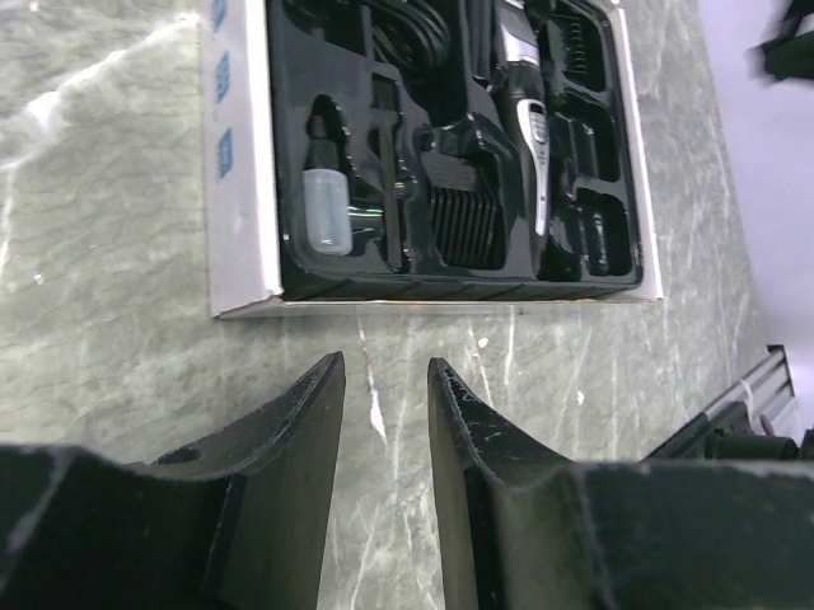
Which direction and how far sideways to align the fingertips with the white box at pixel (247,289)? (in inches) A rough figure will do. Answer in JSON. Positive means right.
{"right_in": -2}
If the end effector travels 0.5 in straight along where it's pointed, does it stop short of the white box? Answer in JSON.
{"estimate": true}
